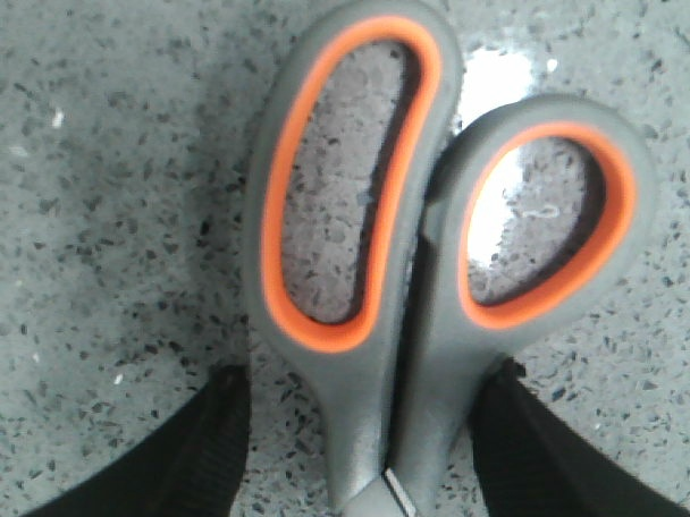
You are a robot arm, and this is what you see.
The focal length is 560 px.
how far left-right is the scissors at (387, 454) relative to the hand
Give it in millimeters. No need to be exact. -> right: 5 mm
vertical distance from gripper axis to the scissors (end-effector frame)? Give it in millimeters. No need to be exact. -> down: 12 mm
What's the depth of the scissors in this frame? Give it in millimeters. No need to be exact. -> 122 mm
